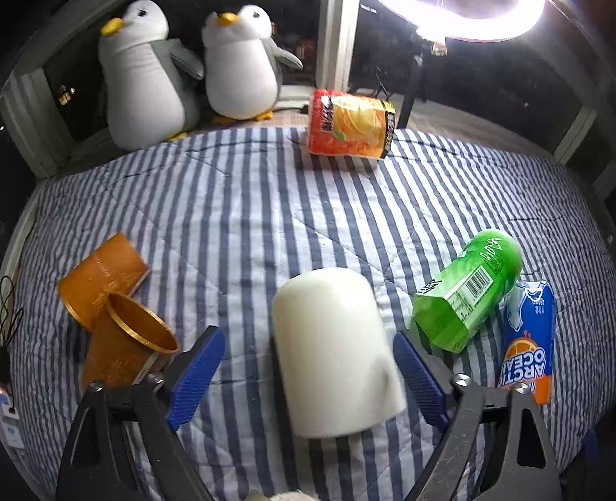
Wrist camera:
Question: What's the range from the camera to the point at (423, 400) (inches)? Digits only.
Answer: 2.9

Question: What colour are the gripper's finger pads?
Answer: The gripper's finger pads are blue.

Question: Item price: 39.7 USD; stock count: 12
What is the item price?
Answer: The item price is 39.7 USD.

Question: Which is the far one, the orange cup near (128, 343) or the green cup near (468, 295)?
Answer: green cup

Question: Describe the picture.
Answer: A robot gripper is poised around a white cylindrical object on a striped cloth, with cans, brown cups and two plush penguins around it.

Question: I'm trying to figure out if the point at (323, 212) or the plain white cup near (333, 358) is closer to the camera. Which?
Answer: plain white cup near (333, 358)

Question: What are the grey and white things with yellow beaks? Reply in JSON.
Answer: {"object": "penguin plush toys"}

